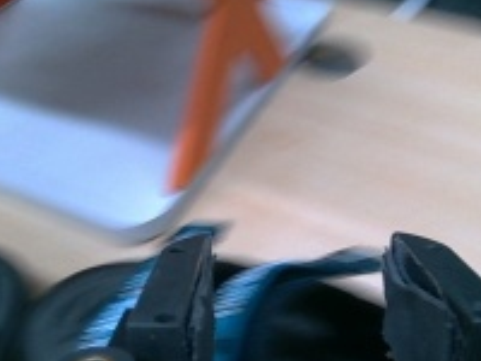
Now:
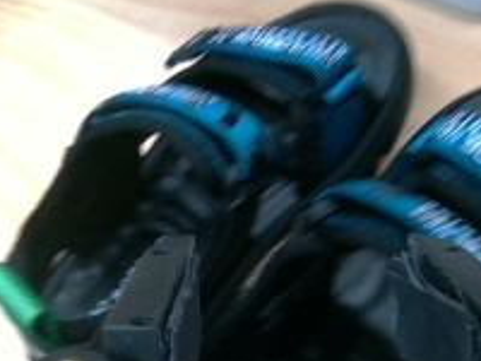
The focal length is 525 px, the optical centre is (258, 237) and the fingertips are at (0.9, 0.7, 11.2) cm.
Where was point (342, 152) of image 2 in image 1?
out of view
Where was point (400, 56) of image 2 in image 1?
[16, 290]
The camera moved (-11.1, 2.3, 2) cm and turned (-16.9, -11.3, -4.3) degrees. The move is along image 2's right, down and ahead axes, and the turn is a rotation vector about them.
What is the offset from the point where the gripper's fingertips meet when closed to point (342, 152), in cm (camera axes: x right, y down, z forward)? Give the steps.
In image 1: out of view, so can't triangulate
Estimated depth ~ 20.1 cm
Right of the camera = (x - centre x) * depth / focal length = (342 - 258) * 20.1 / 525 = 3.2 cm
Down from the camera = (y - centre y) * depth / focal length = (152 - 237) * 20.1 / 525 = -3.3 cm
From the fingertips = (right, down, depth) - fingertips = (3.2, -3.3, 20.1) - (0.9, 0.7, 11.2) = (2.3, -4.0, 8.9) cm
Would the fingertips close on that exact spot? no
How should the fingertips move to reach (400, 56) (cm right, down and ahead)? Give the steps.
In image 1: (16, 290)
Lens distortion: small
Corrected for the turn = (16, 290) rotated by (16.9, 11.3, 4.3) degrees = (132, 121)
Parallax in x = 132 - 400 = -268 px
Pixels from centre = 132 - 258 = -126 px
Depth = (focal length * move right - pixels from centre * move ahead) / parallax = (525 * (-11.1) - (-126) * 2) / (-268) = (-5827.5 - (-252)) / (-268) = -5575.5 / (-268) = 20.8 cm
Right of the camera = (x - centre x) * depth / focal length = (400 - 258) * 20.8 / 525 = 5.6 cm
Down from the camera = (y - centre y) * depth / focal length = (56 - 237) * 20.8 / 525 = -7.2 cm
From the fingertips = (right, down, depth) - fingertips = (5.6, -7.2, 20.8) - (0.9, 0.7, 11.2) = (4.7, -7.9, 9.6) cm
Would the fingertips close on that exact spot? no
